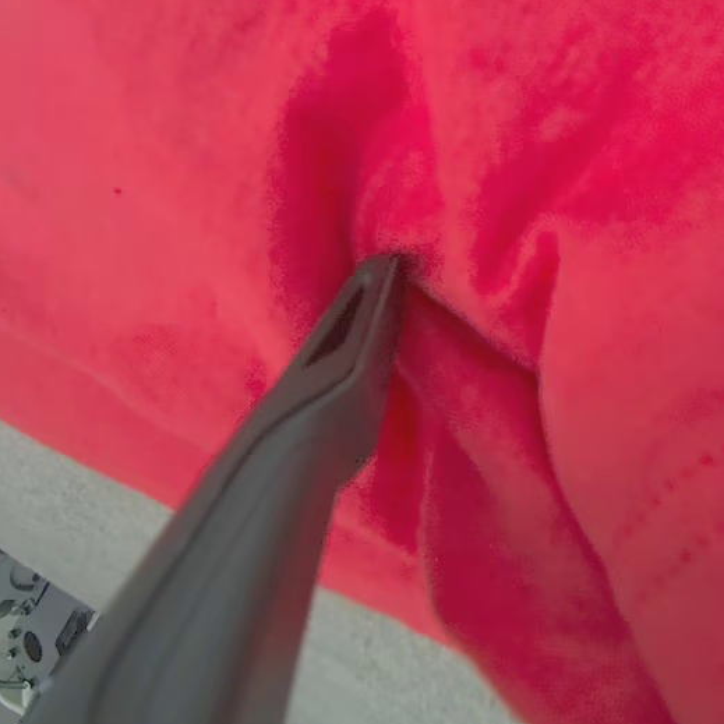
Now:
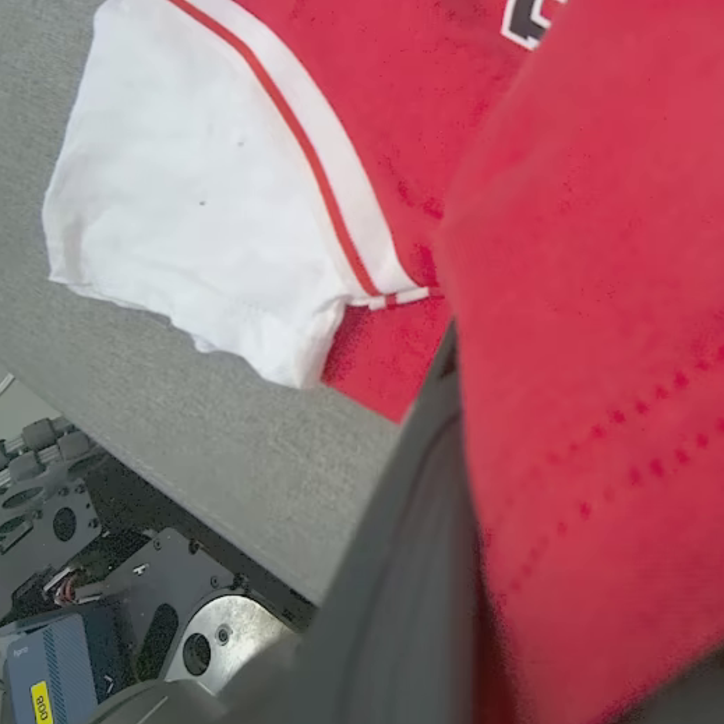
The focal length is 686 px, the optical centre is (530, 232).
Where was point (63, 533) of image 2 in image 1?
hidden
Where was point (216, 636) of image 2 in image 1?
hidden
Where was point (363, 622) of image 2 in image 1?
on the gripper
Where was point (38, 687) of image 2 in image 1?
out of view
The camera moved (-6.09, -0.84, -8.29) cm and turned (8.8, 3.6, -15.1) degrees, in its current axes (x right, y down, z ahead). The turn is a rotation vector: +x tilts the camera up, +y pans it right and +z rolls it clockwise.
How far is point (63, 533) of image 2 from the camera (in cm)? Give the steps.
Match in image 1: hidden, so can't triangulate
Depth: about 51.2 cm
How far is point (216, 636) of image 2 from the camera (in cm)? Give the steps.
Match in image 1: hidden, so can't triangulate
Depth: about 47.8 cm
